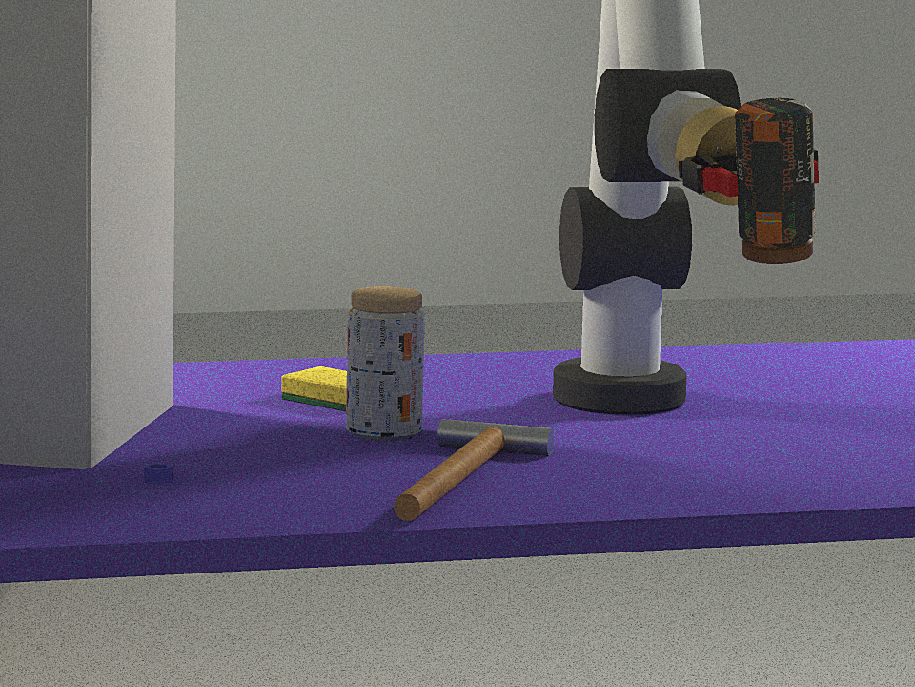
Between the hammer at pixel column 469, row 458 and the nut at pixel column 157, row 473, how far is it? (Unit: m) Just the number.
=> 0.29
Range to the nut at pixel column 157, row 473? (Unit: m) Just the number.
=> 3.00
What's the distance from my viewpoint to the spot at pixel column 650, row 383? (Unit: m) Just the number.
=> 3.35
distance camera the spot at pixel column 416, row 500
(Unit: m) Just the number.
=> 2.89
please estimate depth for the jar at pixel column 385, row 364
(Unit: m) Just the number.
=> 3.18
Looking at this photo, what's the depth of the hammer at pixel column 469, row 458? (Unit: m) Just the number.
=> 3.05
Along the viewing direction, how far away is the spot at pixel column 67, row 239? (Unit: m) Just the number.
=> 3.02
